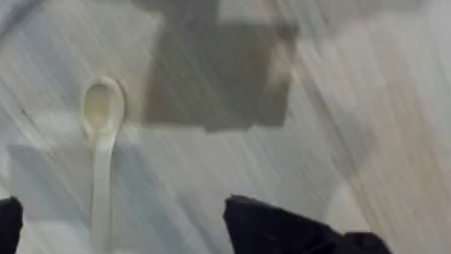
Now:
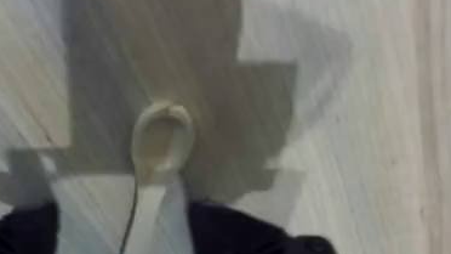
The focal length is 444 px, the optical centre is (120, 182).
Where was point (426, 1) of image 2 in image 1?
out of view
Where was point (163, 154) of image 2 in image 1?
[103, 119]
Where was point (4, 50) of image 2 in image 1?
out of view
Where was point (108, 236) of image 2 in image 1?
[78, 198]
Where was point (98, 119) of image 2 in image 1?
[55, 93]
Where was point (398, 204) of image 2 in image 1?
[310, 154]
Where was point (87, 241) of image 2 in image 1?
[63, 204]
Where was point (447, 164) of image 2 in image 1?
[338, 112]
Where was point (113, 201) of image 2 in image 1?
[76, 163]
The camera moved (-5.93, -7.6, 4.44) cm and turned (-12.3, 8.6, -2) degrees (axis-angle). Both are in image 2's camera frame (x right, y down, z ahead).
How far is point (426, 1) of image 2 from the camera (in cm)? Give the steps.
Match in image 1: out of view, so can't triangulate
Depth: about 14.6 cm
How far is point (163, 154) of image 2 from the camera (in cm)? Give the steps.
Match in image 1: (103, 119)
Lens distortion: small
Without the rotation = (103, 119) rotated by (12.3, -8.6, 2) degrees = (36, 13)
Parallax in y = 13 - 154 = -141 px
Pixels from centre = 13 - 182 = -169 px
Depth = (focal length * move down - pixels from centre * move ahead) / parallax = (444 * (-7.6) - (-169) * 4.44) / (-141) = (-3374.4 - (-750.36)) / (-141) = -2624.04 / (-141) = 18.6 cm
